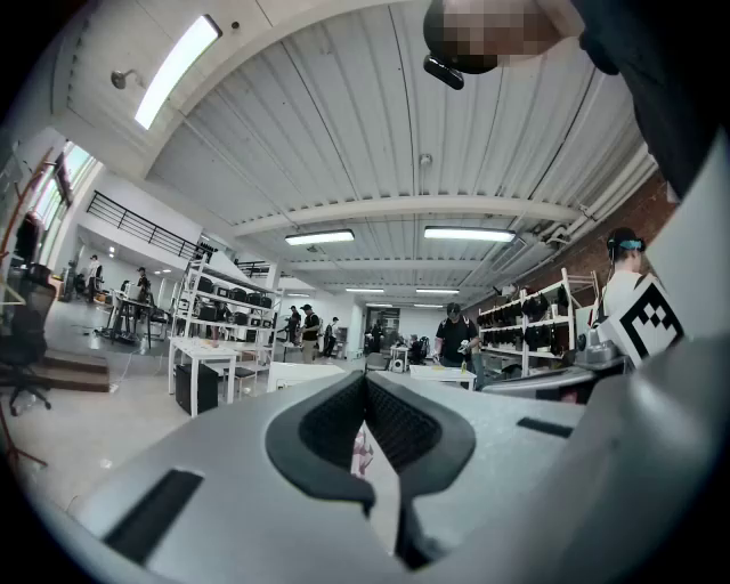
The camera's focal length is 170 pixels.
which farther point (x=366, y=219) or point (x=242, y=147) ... Point (x=366, y=219).
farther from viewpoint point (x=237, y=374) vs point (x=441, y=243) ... Point (x=441, y=243).
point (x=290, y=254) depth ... 4.18 m.
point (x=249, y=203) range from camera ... 2.26 m.
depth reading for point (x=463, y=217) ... 2.23 m.
